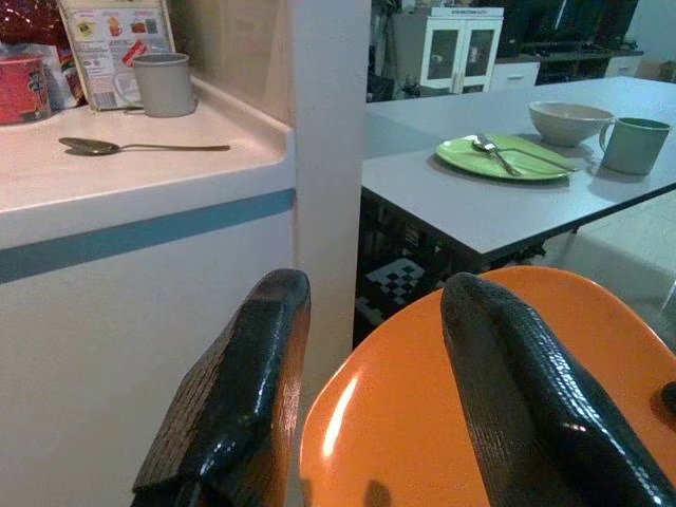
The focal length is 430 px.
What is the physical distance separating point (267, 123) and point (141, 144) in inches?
6.71

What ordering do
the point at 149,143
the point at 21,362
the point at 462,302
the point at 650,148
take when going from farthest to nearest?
the point at 650,148, the point at 149,143, the point at 21,362, the point at 462,302

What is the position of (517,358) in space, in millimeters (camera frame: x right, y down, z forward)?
(27, 17, 67)

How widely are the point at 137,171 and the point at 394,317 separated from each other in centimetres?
31.9

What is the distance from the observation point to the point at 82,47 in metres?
0.644

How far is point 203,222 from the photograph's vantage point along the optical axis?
487 millimetres

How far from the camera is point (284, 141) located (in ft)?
1.614

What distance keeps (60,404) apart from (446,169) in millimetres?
646

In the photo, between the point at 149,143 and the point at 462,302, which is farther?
the point at 149,143

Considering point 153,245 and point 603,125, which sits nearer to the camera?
point 153,245

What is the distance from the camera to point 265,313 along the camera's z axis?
76 millimetres

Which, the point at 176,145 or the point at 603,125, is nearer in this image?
the point at 176,145

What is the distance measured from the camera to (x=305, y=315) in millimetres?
90

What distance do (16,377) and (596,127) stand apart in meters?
0.988

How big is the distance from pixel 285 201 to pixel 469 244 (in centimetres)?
22.9

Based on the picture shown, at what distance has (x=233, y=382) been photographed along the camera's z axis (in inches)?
2.42

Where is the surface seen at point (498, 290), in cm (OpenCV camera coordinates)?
(3.1, 0.8, 8.4)

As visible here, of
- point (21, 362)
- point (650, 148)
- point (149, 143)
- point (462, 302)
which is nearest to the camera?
point (462, 302)

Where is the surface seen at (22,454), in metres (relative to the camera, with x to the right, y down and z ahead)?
(-0.375, 0.240, 0.506)

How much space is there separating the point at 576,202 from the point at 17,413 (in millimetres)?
775

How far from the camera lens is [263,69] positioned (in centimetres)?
51.3

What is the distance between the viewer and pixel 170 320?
52.6 centimetres

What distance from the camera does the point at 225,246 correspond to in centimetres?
51.8
